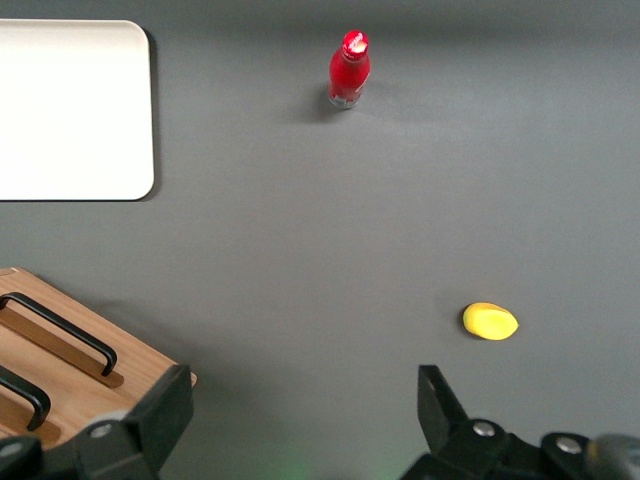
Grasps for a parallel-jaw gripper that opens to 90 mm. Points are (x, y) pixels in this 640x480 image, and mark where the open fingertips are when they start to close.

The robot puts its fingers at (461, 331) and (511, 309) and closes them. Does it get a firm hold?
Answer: Yes

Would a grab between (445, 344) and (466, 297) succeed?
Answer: No

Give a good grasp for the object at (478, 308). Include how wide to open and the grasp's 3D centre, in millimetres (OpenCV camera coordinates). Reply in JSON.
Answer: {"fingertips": [[479, 339], [493, 298]], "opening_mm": 72, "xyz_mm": [265, 129, 630]}

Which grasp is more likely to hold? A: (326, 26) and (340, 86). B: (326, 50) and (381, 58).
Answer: B

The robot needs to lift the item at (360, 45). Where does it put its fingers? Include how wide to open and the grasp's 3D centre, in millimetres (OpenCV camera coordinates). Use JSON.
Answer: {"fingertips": [[327, 61], [381, 57]], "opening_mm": 64, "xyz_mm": [34, -212, 449]}

